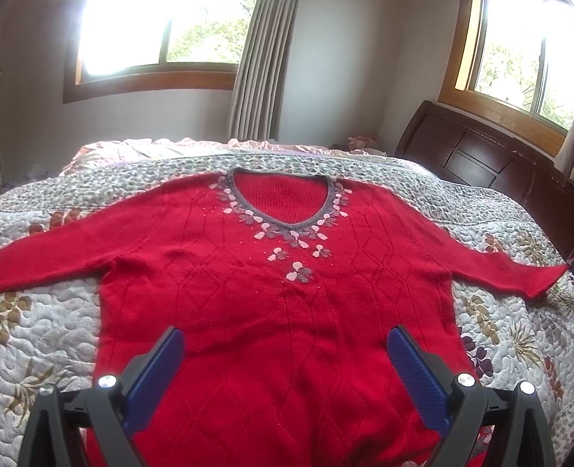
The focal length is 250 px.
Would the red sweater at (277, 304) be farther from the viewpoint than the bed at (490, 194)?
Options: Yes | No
No
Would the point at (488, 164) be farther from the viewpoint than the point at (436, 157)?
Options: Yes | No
No
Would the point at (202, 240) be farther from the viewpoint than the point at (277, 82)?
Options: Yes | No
No
